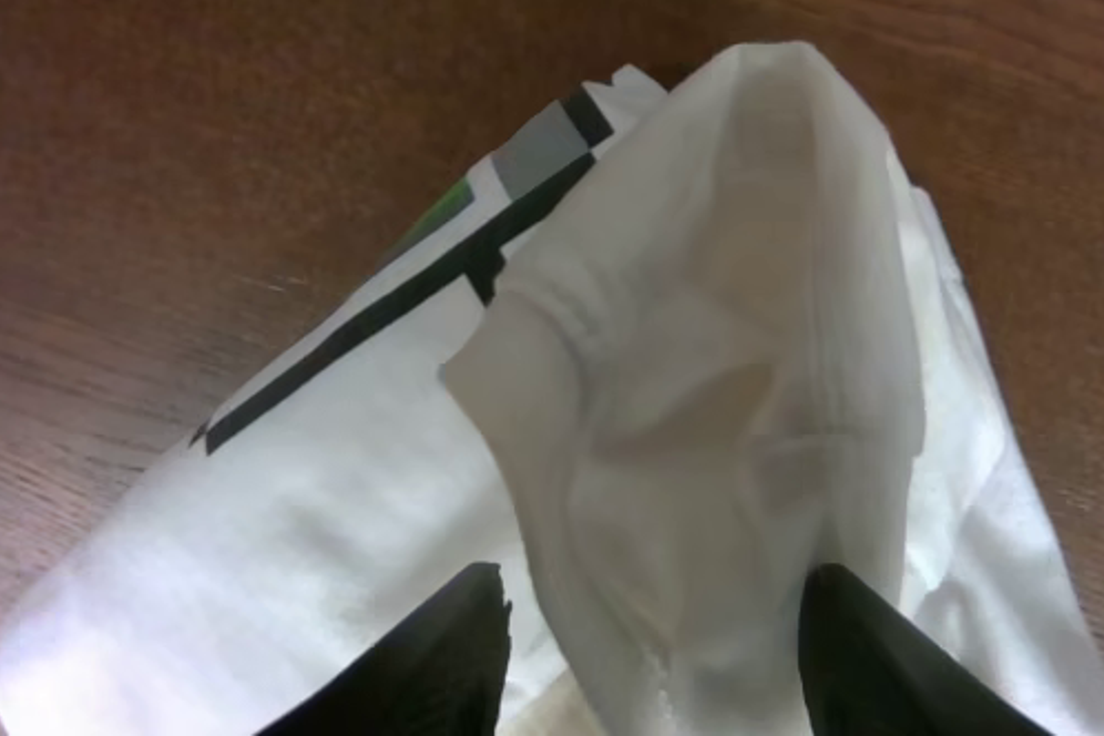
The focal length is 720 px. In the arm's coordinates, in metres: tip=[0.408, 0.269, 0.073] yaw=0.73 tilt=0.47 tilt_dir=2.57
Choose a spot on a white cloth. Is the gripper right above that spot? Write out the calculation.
White cloth: pixel (730, 413)
Where the gripper would land: (651, 596)
Gap right in the image ≈ 0.009 m
Gap up in the image ≈ 0.024 m
Image right, in the arm's axes = (cos(yaw), sin(yaw)) = (cos(0.73), sin(0.73)) = (0.745, 0.667)
Image up, in the arm's axes = (-sin(yaw), cos(yaw)) = (-0.667, 0.745)
Move = gap right × image right + gap up × image up = 0.009 × (0.745, 0.667) + 0.024 × (-0.667, 0.745) = (-0.009, 0.024) m
New position = tip + move = (0.408, 0.269) + (-0.009, 0.024) = (0.399, 0.293) m
Length of the move = √((-0.009)² + 0.024²) = 0.026 m
Lined up (within 0.02 m)? 0.026 ≥ 0.02, so no
